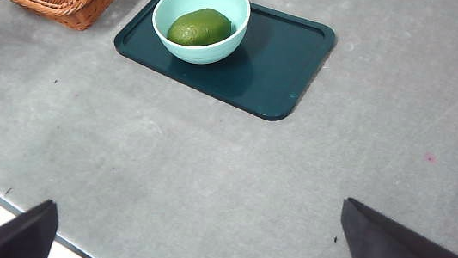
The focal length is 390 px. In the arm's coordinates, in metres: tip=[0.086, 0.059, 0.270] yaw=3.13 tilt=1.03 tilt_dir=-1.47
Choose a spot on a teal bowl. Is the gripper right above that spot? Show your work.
Teal bowl: at (176, 0)
Going straight down, the gripper lands: below the image
Offset right in the image: about -0.065 m
Offset up in the image: about 0.376 m
Image right, in the arm's axes = (cos(yaw), sin(yaw)) = (cos(3.13), sin(3.13)) = (-1.000, 0.012)
Image up, in the arm's axes = (-sin(yaw), cos(yaw)) = (-0.012, -1.000)
Move = offset right * image right + offset up * image up = -0.065 * (-1.000, 0.012) + 0.376 * (-0.012, -1.000) = (0.060, -0.377) m
New position = tip + move = (0.086, 0.059) + (0.060, -0.377) = (0.146, -0.318) m
Distance to move = sqrt(0.060^2 + (-0.377)^2) = 0.382 m
Lined up (within 0.02 m)? 0.382 >= 0.02, so no
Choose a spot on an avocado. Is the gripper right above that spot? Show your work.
Avocado: at (199, 27)
Going straight down, the gripper lands: below the image
Offset right in the image: about -0.035 m
Offset up in the image: about 0.321 m
Image right, in the arm's axes = (cos(yaw), sin(yaw)) = (cos(3.13), sin(3.13)) = (-1.000, 0.012)
Image up, in the arm's axes = (-sin(yaw), cos(yaw)) = (-0.012, -1.000)
Move = offset right * image right + offset up * image up = -0.035 * (-1.000, 0.012) + 0.321 * (-0.012, -1.000) = (0.031, -0.321) m
New position = tip + move = (0.086, 0.059) + (0.031, -0.321) = (0.117, -0.262) m
Distance to move = sqrt(0.031^2 + (-0.321)^2) = 0.322 m
Lined up (within 0.02 m)? 0.322 >= 0.02, so no
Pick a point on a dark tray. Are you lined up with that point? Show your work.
Dark tray: at (287, 54)
Going straight down, the gripper lands: below the image
Offset right in the image: about 0.069 m
Offset up in the image: about 0.314 m
Image right, in the arm's axes = (cos(yaw), sin(yaw)) = (cos(3.13), sin(3.13)) = (-1.000, 0.012)
Image up, in the arm's axes = (-sin(yaw), cos(yaw)) = (-0.012, -1.000)
Move = offset right * image right + offset up * image up = 0.069 * (-1.000, 0.012) + 0.314 * (-0.012, -1.000) = (-0.073, -0.313) m
New position = tip + move = (0.086, 0.059) + (-0.073, -0.313) = (0.013, -0.254) m
Distance to move = sqrt((-0.073)^2 + (-0.313)^2) = 0.321 m
Lined up (within 0.02 m)? 0.321 >= 0.02, so no
